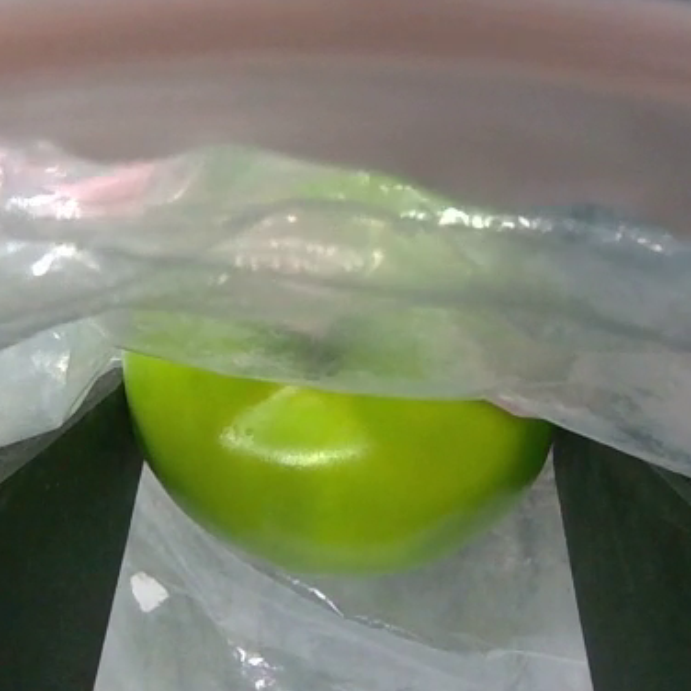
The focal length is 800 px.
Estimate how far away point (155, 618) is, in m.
0.195
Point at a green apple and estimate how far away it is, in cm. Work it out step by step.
Location: (344, 482)
Edges: (146, 453), (512, 504)
Span in pixels = sqrt((512 - 146)**2 + (504 - 453)**2) = 370 px
Real span ~ 5.8 cm
Depth = focal length * real span / span in pixels = 800 * 5.8 / 370 = 12.5 cm
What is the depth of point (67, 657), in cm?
10.9
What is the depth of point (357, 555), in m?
0.121
